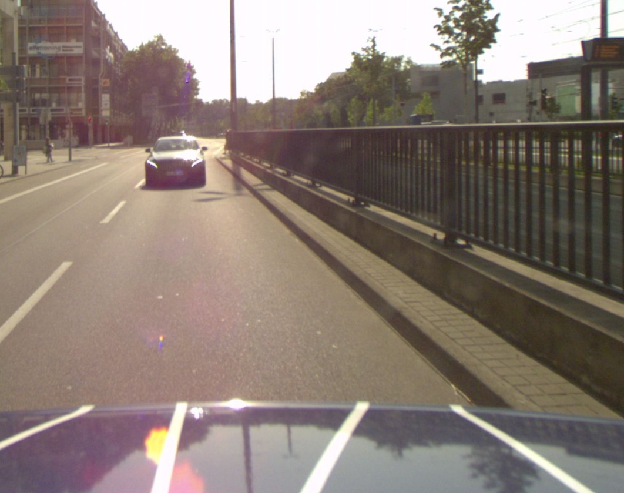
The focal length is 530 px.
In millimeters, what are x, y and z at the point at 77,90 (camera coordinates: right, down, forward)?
(-30976, -20033, 64471)

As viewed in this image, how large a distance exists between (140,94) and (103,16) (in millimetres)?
11952

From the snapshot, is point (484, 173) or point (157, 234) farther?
point (157, 234)

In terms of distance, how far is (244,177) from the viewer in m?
16.9

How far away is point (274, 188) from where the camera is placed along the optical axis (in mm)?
12565

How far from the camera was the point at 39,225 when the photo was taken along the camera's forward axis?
31.2 ft

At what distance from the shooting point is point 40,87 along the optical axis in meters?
63.3

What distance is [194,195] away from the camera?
1363cm

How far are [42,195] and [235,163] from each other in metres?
10.5

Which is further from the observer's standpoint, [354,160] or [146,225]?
[146,225]

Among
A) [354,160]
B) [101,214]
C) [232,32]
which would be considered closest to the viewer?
[354,160]

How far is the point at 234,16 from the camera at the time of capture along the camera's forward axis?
3096 cm

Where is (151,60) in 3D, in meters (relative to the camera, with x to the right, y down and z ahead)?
(-23.11, -26.66, 72.27)

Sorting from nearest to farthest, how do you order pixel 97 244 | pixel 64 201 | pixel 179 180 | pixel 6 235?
pixel 97 244 < pixel 6 235 < pixel 64 201 < pixel 179 180

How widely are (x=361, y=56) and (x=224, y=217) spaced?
1945 centimetres

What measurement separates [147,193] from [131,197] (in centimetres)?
83

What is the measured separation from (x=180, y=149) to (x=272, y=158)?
531 centimetres

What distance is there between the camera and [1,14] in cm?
2722

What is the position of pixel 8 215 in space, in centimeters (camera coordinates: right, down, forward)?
(-645, -51, 1047)

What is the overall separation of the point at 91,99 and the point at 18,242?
65200 millimetres

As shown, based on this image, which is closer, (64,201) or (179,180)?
(64,201)

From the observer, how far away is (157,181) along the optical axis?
14.8 meters

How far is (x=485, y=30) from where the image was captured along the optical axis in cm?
1827
